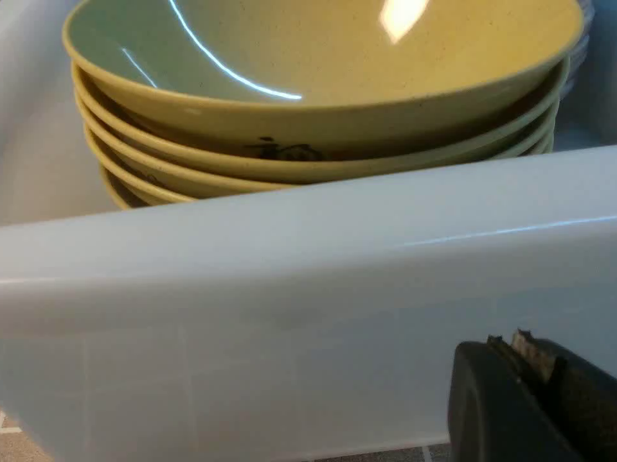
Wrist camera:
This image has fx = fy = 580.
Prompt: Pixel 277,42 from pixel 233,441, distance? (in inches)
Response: Straight line: 8.9 inches.

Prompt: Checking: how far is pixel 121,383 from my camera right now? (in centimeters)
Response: Estimated at 18.8 centimeters.

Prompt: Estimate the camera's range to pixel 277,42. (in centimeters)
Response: Its depth is about 34.0 centimeters.

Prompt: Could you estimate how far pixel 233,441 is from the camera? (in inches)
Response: Its depth is about 8.8 inches.

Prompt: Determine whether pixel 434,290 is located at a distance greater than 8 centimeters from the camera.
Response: Yes.

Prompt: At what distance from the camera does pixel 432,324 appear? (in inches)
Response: 7.0 inches.

